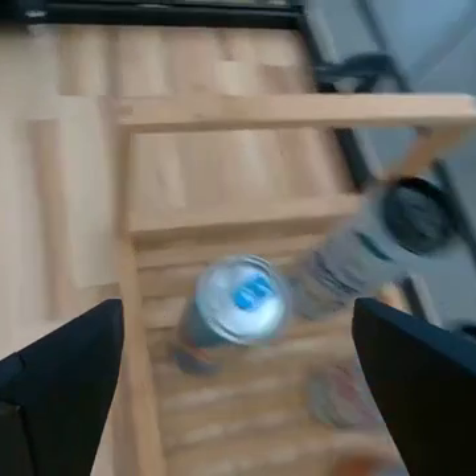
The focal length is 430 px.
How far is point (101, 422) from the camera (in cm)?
9.0
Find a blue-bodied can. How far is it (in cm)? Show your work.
Position in the image: (234, 316)
Edges: (201, 274), (245, 346)
Apparent size = √((245 − 201)² + (346 − 274)²) = 84 px
Real size ≈ 4.6 cm
Depth = focal length × real size ÷ apparent size = 430 × 4.6 ÷ 84 = 23.5 cm
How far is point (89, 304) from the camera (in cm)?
35.7
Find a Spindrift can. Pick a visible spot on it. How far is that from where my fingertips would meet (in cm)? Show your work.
Where the fingertips would meet: at (244, 314), depth ≈ 10.9 cm
Spindrift can: at (401, 229), depth ≈ 25.4 cm
Forward = object depth − fingertip depth = 25.4 − 10.9 = 14.5 cm
Right of the fingertips ≈ 10.7 cm
Down from the fingertips ≈ -2.5 cm
Straight-line distance = √(forward² + right² + down²) = √(14.5² + 10.7² + (-2.5)²) = 18.2 cm
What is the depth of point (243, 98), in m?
0.259
